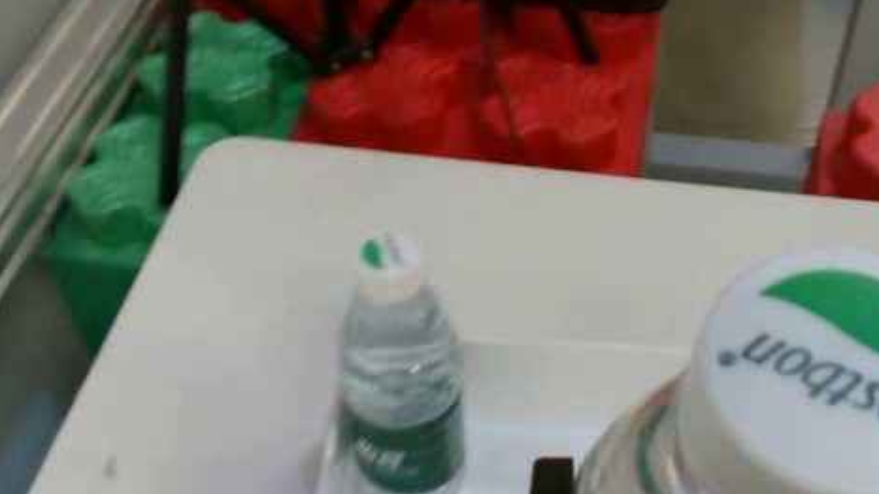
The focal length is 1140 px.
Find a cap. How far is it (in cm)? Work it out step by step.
Position in the image: (389, 268)
Endpoints: (383, 232), (395, 303)
Size in pixels = √((395 - 383)² + (303 - 232)²) = 72 px
Actual size ≈ 3.3 cm
Depth = focal length · actual size / size in pixels = 1140 · 3.3 / 72 = 52.2 cm
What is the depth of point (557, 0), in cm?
96.6
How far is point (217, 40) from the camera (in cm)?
102.9
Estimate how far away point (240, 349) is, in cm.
72.2
